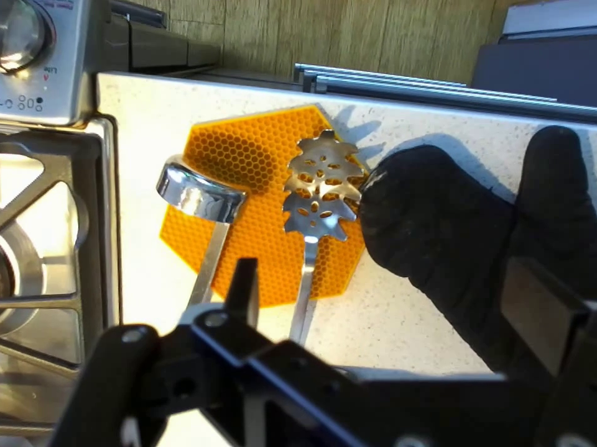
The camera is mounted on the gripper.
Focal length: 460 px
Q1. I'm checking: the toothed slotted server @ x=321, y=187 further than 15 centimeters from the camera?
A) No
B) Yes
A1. B

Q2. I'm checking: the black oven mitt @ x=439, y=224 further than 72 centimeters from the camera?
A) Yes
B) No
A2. B

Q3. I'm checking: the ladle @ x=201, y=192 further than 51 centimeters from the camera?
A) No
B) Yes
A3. A

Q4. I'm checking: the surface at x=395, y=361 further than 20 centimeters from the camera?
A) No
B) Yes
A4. B

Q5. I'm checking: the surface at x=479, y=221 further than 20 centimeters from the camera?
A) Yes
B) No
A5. A

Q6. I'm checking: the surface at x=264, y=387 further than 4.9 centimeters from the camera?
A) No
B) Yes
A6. B

